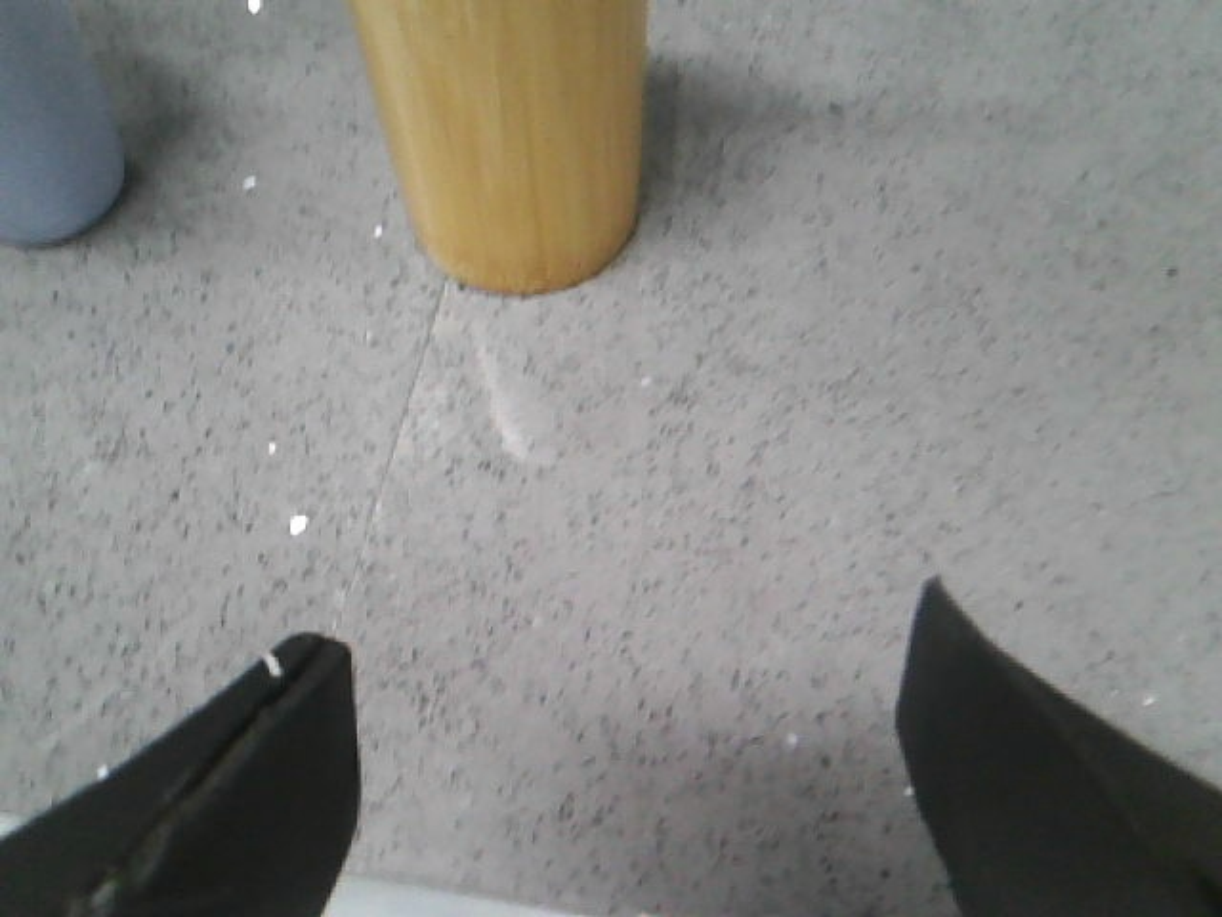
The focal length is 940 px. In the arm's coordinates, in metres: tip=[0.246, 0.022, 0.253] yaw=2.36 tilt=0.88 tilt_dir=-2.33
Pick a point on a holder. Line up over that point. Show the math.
Holder: pixel (506, 134)
Where the gripper would land: (646, 843)
Gap right in the image: about -0.031 m
Gap up in the image: about 0.166 m
Image right, in the arm's axes = (cos(yaw), sin(yaw)) = (cos(2.36), sin(2.36)) = (-0.710, 0.704)
Image up, in the arm's axes = (-sin(yaw), cos(yaw)) = (-0.704, -0.710)
Move = gap right * image right + gap up * image up = -0.031 * (-0.710, 0.704) + 0.166 * (-0.704, -0.710) = (-0.095, -0.140) m
New position = tip + move = (0.246, 0.022) + (-0.095, -0.140) = (0.151, -0.118) m
Length of the move = sqrt((-0.095)^2 + (-0.140)^2) = 0.169 m
Lined up before the move (within 0.02 m)? 0.169 >= 0.02, so no
